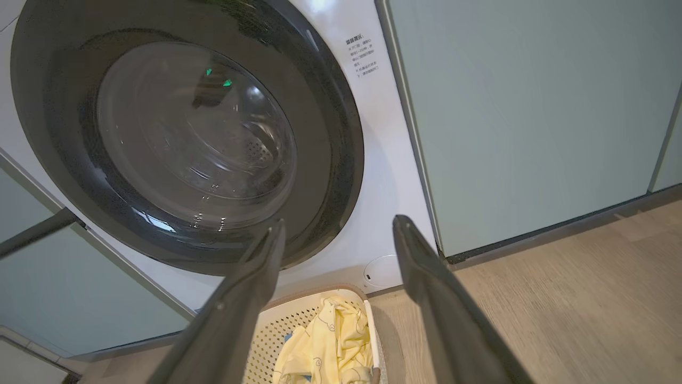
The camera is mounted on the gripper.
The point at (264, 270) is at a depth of 0.081 metres.
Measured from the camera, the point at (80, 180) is 0.385 metres away.
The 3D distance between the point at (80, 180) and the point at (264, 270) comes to 0.486 metres.
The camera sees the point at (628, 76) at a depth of 0.354 metres.
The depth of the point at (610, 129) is 0.402 metres.
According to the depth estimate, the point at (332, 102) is 0.310 metres from the camera.
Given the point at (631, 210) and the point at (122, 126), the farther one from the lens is the point at (631, 210).
